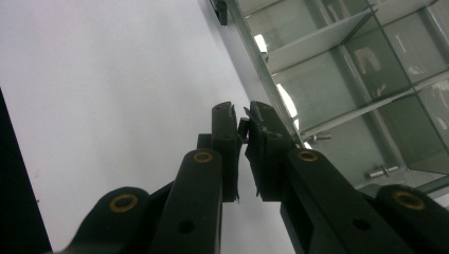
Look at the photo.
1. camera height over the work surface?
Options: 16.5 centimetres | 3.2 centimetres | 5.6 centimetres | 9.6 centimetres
16.5 centimetres
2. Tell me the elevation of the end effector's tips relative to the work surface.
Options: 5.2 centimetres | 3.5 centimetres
5.2 centimetres
